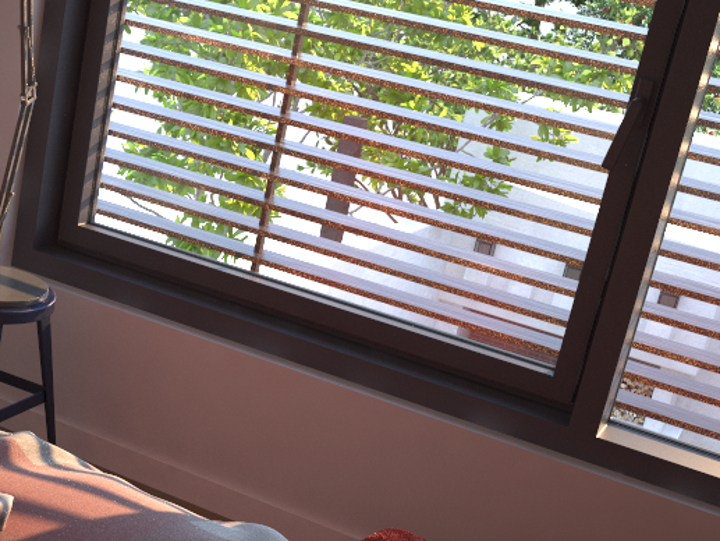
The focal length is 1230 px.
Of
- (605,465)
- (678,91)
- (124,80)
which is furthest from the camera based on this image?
(124,80)

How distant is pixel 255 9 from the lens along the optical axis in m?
2.92

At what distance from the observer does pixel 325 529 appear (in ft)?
9.34

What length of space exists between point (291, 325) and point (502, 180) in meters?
0.61

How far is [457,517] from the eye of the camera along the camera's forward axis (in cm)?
273

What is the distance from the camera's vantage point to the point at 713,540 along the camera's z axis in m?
2.53

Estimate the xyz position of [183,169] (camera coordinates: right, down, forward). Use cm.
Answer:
(-44, -25, 306)

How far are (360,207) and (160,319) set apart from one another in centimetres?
56

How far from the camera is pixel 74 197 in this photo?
3137 millimetres

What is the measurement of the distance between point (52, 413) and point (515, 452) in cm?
108

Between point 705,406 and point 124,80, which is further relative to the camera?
point 124,80

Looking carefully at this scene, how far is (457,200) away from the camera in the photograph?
2.81 meters

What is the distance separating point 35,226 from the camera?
3.10 metres

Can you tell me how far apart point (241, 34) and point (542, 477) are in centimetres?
124

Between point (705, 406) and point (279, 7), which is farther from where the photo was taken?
point (279, 7)

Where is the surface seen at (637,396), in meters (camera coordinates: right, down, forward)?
(0.60, 0.28, 2.73)

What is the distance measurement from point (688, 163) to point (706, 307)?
30 centimetres

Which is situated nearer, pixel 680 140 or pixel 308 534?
pixel 680 140

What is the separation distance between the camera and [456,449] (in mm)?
2712

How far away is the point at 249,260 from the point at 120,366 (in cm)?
41

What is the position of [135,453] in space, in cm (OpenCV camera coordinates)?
(-56, 46, 302)

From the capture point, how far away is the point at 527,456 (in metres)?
2.65

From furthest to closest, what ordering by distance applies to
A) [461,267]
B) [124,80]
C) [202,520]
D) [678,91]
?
[124,80]
[461,267]
[678,91]
[202,520]
